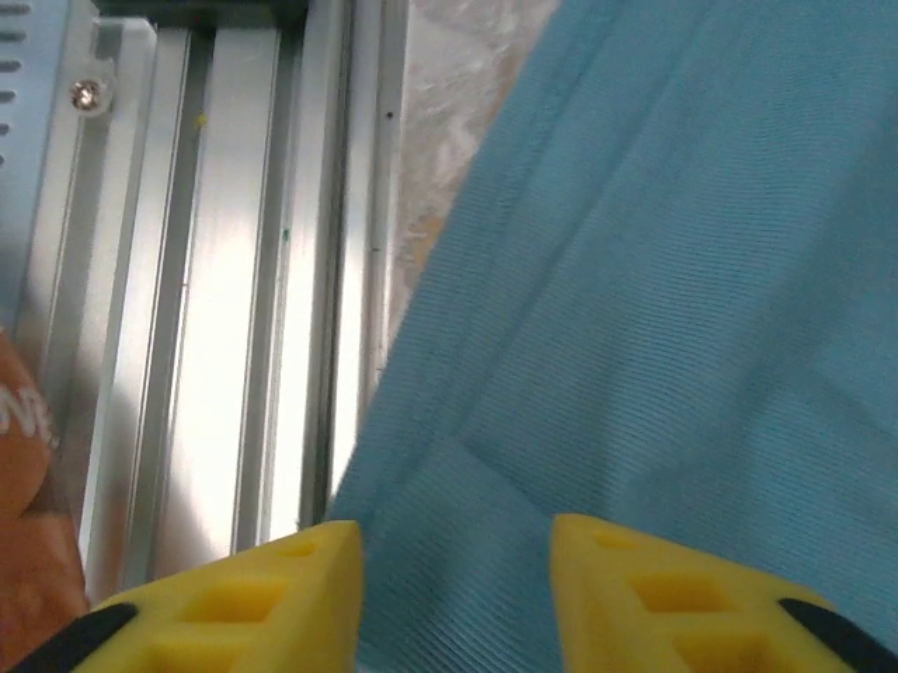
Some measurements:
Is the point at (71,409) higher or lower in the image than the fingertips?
higher
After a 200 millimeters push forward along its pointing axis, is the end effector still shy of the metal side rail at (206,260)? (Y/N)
N
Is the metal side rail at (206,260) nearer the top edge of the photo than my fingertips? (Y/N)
Y
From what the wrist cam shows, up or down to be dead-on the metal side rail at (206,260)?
up
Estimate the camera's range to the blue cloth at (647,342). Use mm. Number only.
156
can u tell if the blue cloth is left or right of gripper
right
